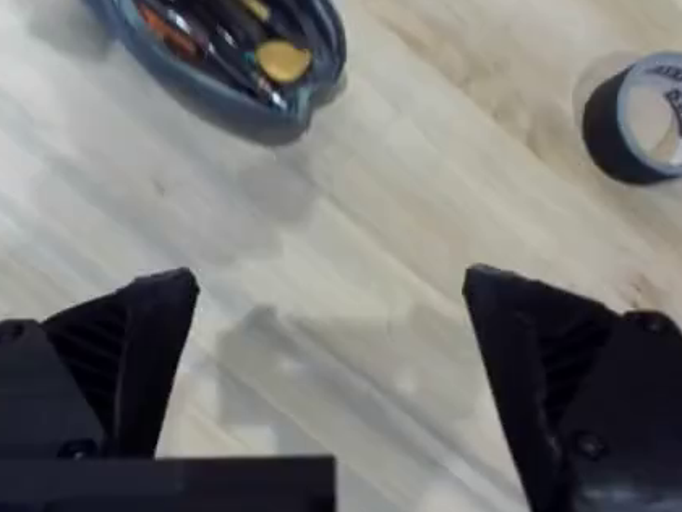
Input: Looking at this photo, what's the depth of the spot at (258, 133), in m? Format: JSON
Output: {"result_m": 0.453}
Input: How far back from the lens is the spot at (660, 132), in m? Format: JSON
Output: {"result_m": 0.493}
Input: Tell me how much more distant the spot at (660, 140) is than the spot at (261, 117). In m, please. Format: JSON
Output: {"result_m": 0.067}
Input: In this image, is the spot at (499, 86) over 0.8 m away from the camera? Format: JSON
Output: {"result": false}
Input: How far back from the lens is the spot at (128, 277), in m? Format: JSON
Output: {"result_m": 0.437}
